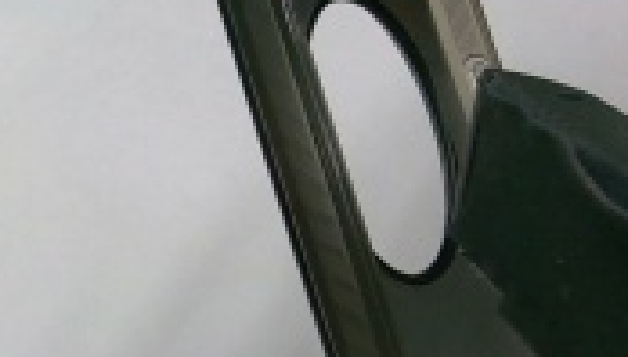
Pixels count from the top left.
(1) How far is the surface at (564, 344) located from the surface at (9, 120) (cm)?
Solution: About 33.1 cm.
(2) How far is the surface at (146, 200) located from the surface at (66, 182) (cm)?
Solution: About 3.9 cm.
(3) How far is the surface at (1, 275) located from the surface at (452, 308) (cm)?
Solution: About 21.2 cm.
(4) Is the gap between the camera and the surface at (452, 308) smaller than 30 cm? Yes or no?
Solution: Yes.
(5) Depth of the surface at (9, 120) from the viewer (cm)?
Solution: About 36.9 cm.
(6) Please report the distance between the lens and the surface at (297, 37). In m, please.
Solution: About 0.111 m.
